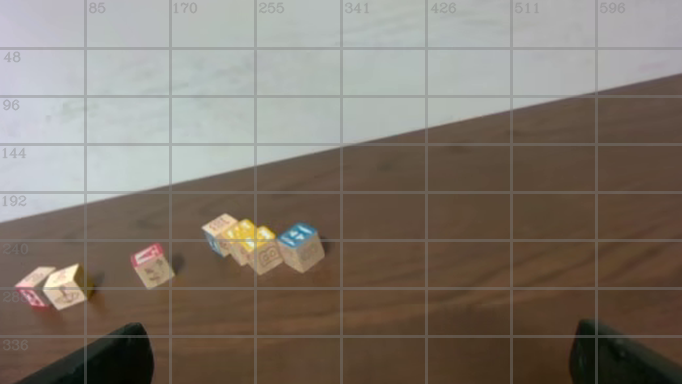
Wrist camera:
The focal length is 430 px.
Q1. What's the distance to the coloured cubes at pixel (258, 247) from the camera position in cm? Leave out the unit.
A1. 39.2

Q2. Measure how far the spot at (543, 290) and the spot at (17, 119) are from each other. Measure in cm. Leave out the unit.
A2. 70.0

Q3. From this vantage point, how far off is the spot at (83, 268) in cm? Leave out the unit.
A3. 45.2

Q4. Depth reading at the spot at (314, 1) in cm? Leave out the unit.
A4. 51.9

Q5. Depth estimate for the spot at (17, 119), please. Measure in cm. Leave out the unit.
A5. 61.0

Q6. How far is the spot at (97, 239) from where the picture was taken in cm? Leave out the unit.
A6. 55.3

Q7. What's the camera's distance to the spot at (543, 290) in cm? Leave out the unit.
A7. 30.6

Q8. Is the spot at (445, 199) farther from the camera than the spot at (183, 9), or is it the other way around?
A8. spot at (183, 9)

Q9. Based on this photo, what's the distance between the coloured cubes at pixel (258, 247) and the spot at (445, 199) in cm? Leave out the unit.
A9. 19.4

